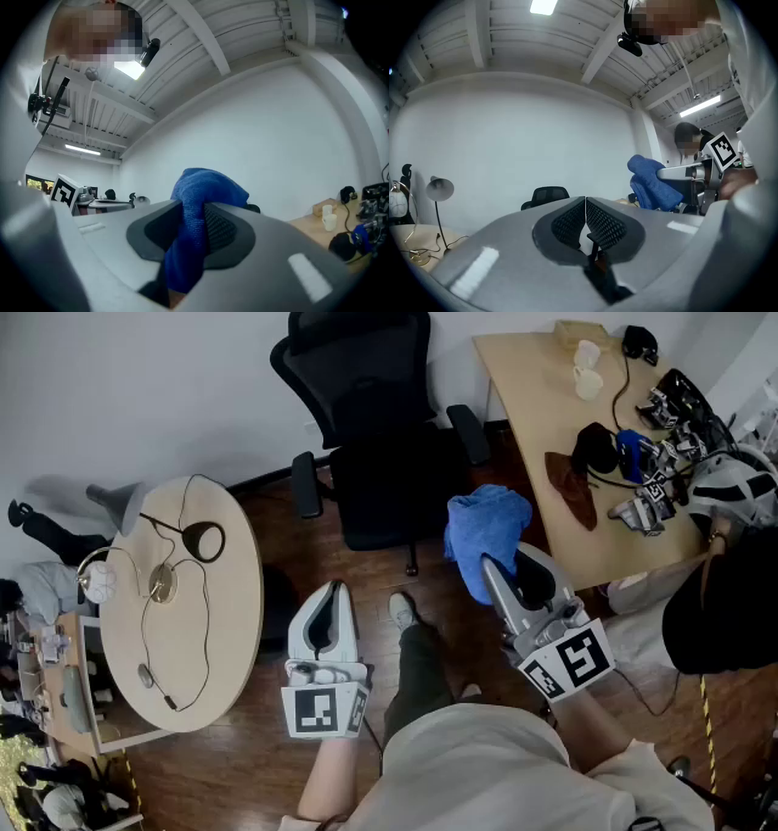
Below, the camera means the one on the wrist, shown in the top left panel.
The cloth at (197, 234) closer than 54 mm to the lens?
no

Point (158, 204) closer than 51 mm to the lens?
no

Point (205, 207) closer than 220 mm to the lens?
yes

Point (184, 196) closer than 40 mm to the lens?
no

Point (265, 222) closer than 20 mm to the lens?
no

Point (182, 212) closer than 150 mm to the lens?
yes

